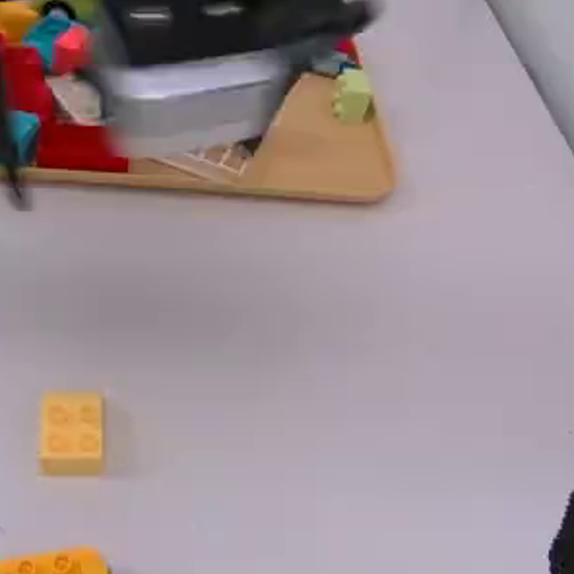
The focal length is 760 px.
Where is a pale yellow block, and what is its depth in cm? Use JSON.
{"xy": [72, 415], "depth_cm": 40.1}
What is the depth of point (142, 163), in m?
0.56
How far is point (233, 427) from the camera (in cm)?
42.8
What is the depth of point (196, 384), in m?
0.44
